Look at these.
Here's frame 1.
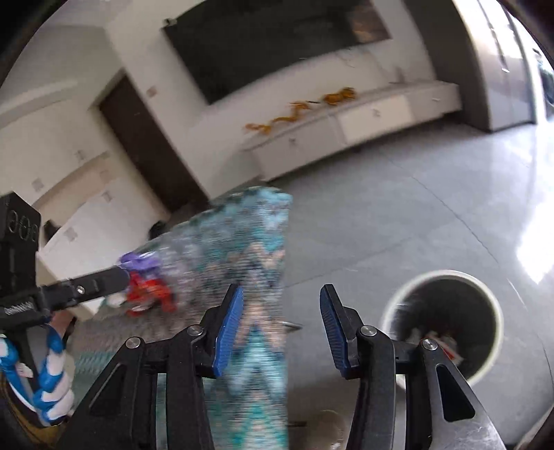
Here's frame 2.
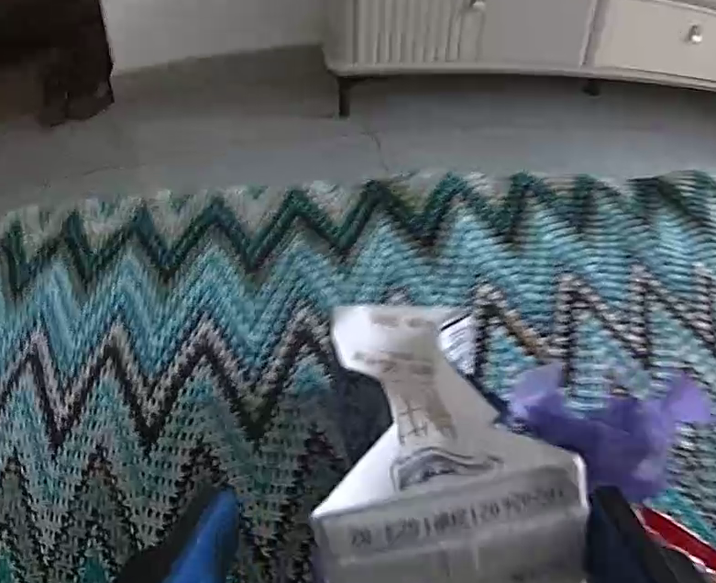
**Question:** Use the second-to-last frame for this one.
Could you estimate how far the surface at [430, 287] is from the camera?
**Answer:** Roughly 0.34 meters.

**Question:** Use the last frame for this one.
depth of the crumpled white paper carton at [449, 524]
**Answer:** Roughly 0.10 meters.

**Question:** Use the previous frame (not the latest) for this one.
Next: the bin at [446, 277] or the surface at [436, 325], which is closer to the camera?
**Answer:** The bin at [446, 277].

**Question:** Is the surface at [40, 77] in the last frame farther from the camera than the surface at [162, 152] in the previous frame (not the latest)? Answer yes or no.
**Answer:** No.

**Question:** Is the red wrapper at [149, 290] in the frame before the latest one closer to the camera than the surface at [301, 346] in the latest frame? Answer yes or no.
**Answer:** No.

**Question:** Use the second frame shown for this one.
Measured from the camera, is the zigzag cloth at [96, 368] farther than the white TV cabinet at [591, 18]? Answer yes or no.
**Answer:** No.

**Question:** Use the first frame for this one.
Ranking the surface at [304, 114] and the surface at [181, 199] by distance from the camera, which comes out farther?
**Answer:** The surface at [181, 199].

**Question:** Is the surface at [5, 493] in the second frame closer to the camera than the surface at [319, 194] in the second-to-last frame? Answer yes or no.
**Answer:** Yes.

